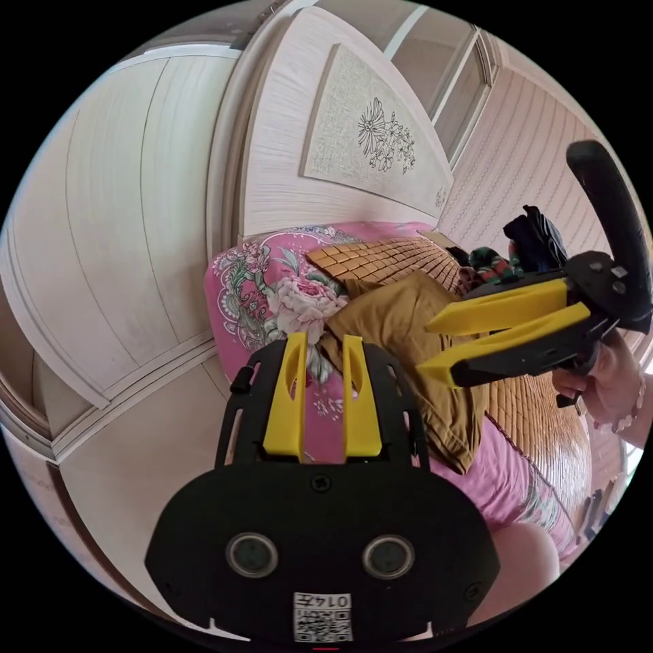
depth to the point at (361, 218) (cm): 54.1
nearer to lens (the point at (383, 235) / the point at (322, 197)): point at (322, 197)
the point at (367, 360) camera depth (cm): 9.8
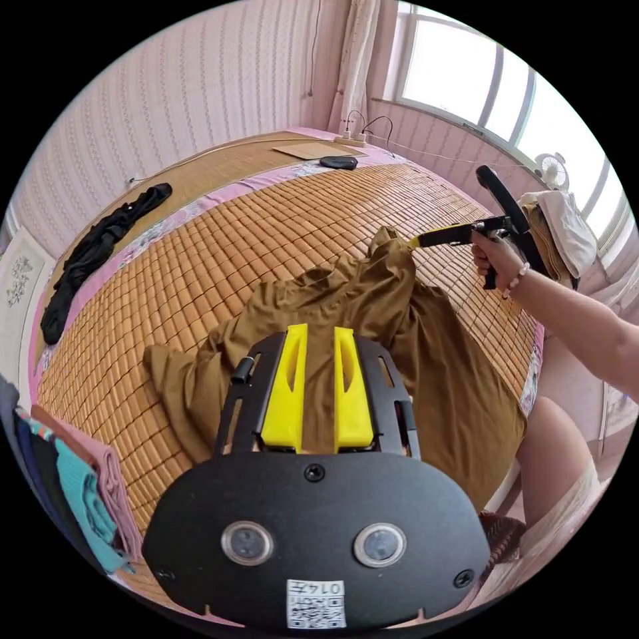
depth to the point at (278, 492) (cm): 4.0
nearer to lens (the point at (239, 189) / the point at (273, 477)): point at (273, 477)
the point at (249, 201) camera depth (cm): 45.5
